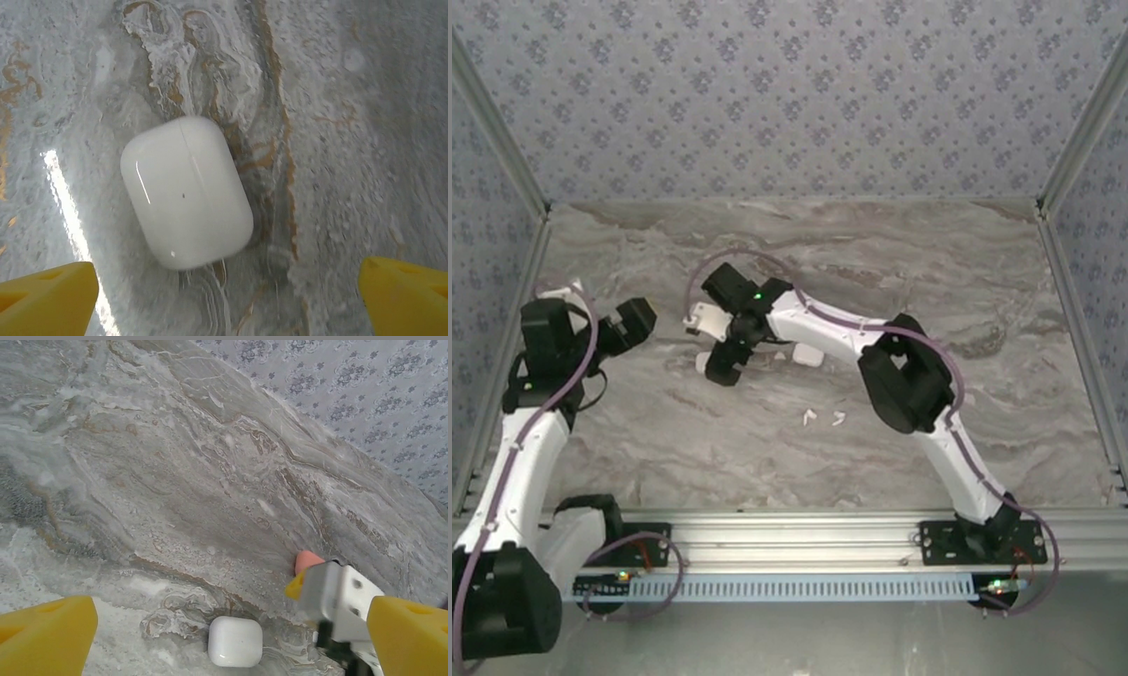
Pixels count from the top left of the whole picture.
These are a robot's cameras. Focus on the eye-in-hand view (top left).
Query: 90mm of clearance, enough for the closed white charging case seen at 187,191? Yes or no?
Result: yes
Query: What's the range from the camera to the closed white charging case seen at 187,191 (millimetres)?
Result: 105mm.
